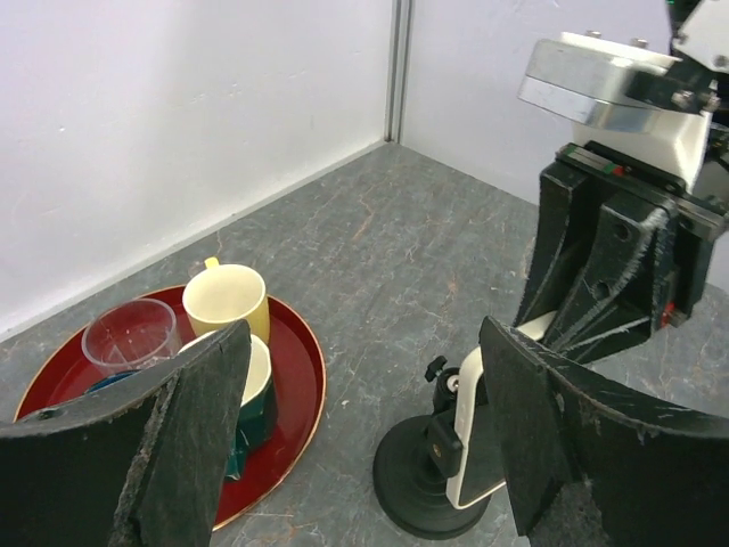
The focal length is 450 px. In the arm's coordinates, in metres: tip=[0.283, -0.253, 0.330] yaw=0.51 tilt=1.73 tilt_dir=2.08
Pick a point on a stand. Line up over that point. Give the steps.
Stand: at (424, 484)
Going straight down, the gripper lands: below the picture
Gap right in the picture ~ 0.052 m
Gap up in the picture ~ 0.076 m
Picture right, in the arm's axes = (cos(yaw), sin(yaw)) = (cos(0.51), sin(0.51)) = (0.873, 0.488)
Picture up, in the arm's axes = (-sin(yaw), cos(yaw)) = (-0.488, 0.873)
Move = gap right * picture right + gap up * picture up = 0.052 * (0.873, 0.488) + 0.076 * (-0.488, 0.873) = (0.008, 0.092) m
New position = tip + move = (0.283, -0.253) + (0.008, 0.092) = (0.291, -0.161) m
Distance to move = sqrt(0.008**2 + 0.092**2) = 0.092 m
Lined up before moving (within 0.02 m)? 0.092 >= 0.02, so no
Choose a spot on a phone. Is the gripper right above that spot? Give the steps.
Phone: at (476, 424)
Going straight down, the gripper lands: below the picture
Gap right in the picture ~ 0.060 m
Gap up in the picture ~ 0.029 m
Picture right, in the arm's axes = (cos(yaw), sin(yaw)) = (cos(0.51), sin(0.51)) = (0.873, 0.488)
Picture up, in the arm's axes = (-sin(yaw), cos(yaw)) = (-0.488, 0.873)
Move = gap right * picture right + gap up * picture up = 0.060 * (0.873, 0.488) + 0.029 * (-0.488, 0.873) = (0.038, 0.055) m
New position = tip + move = (0.283, -0.253) + (0.038, 0.055) = (0.321, -0.198) m
Distance to move = sqrt(0.038**2 + 0.055**2) = 0.067 m
Lined up (within 0.02 m)? 0.067 >= 0.02, so no
